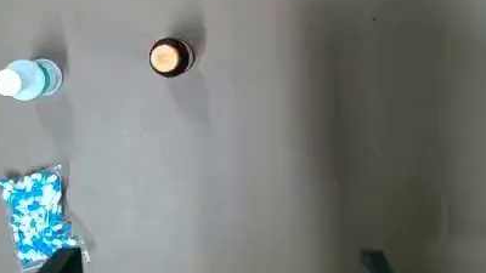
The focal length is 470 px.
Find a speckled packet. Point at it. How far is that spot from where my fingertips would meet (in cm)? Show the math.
Where the fingertips would meet: at (223, 257), depth ≈ 15.6 cm
Speckled packet: at (43, 231), depth ≈ 61.3 cm
Forward = object depth - fingertip depth = 61.3 - 15.6 = 45.7 cm
Right of the fingertips ≈ -26.1 cm
Down from the fingertips ≈ 11.5 cm
Total distance = √(forward² + right² + down²) = √(45.7² + (-26.1)² + 11.5²) = 53.9 cm
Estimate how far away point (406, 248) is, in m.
0.63
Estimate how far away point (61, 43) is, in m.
0.60
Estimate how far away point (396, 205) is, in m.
0.62
